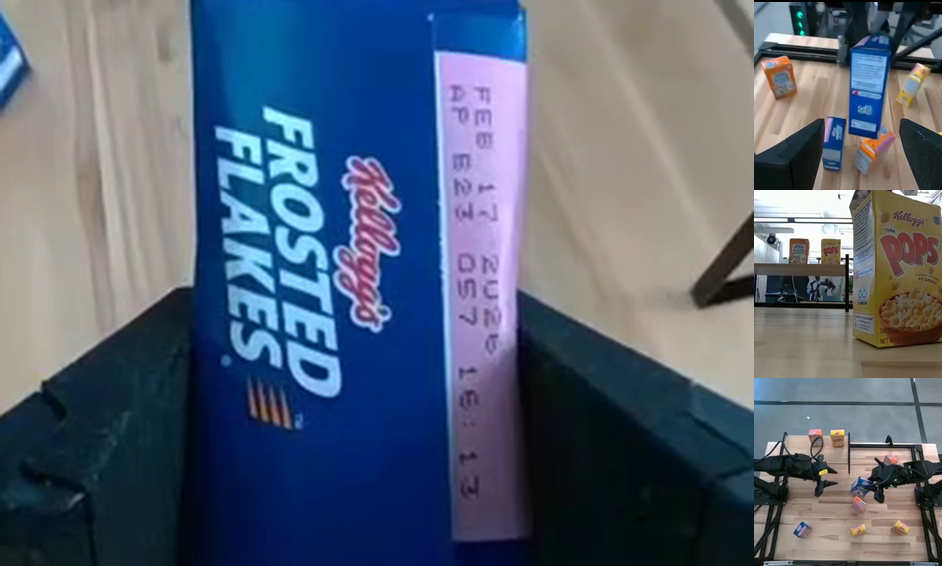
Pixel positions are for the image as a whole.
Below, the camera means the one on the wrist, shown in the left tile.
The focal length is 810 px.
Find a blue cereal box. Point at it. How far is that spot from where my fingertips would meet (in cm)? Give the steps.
Where the fingertips would meet: pixel (357, 318), depth ≈ 10.9 cm
Blue cereal box: pixel (353, 279), depth ≈ 8.9 cm
Ahead = object depth - fingertip depth = 8.9 - 10.9 = -2.0 cm
Right of the fingertips ≈ -0.2 cm
Down from the fingertips ≈ -0.8 cm
Distance = √(ahead² + right² + down²) = √((-2.0)² + (-0.2)² + (-0.8)²) = 2.2 cm
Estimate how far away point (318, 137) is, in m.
0.09
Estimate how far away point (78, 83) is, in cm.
52.2
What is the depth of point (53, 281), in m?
0.45
